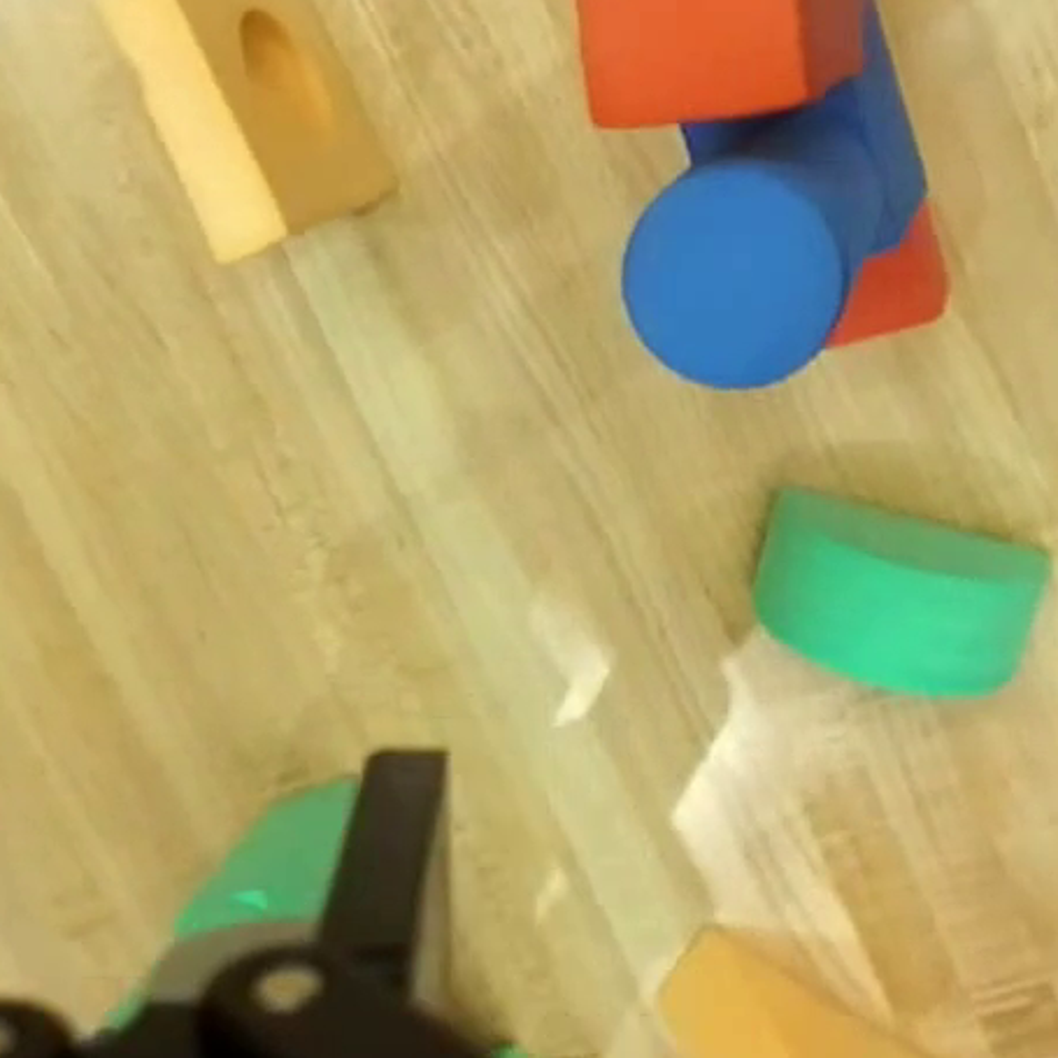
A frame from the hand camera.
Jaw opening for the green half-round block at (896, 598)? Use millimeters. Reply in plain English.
The true width of the green half-round block at (896, 598) is 49 mm.
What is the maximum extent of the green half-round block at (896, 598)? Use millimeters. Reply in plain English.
The actual length of the green half-round block at (896, 598) is close to 78 mm.
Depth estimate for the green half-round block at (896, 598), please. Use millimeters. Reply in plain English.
From the lens, the green half-round block at (896, 598) is about 466 mm away.
